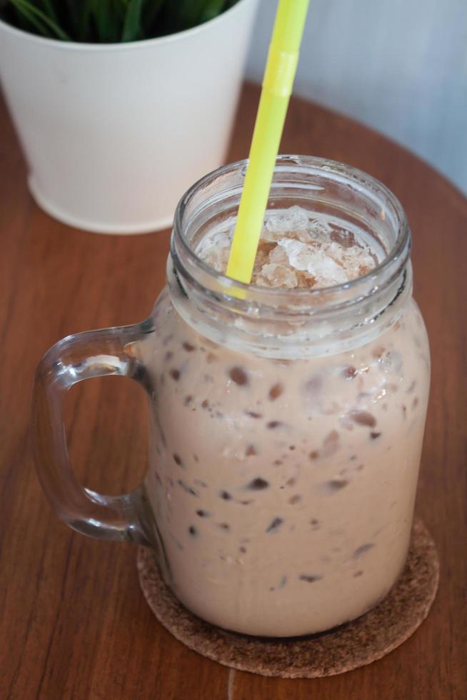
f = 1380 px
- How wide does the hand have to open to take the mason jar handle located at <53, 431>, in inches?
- 1.5 in
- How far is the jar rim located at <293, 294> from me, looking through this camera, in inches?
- 15.1 in
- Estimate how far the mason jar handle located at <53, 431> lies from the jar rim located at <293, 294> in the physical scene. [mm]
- 101 mm
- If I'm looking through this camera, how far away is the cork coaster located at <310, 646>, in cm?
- 45.5 cm
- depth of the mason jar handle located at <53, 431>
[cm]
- 43.9 cm
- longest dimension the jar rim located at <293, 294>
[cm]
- 6.9 cm
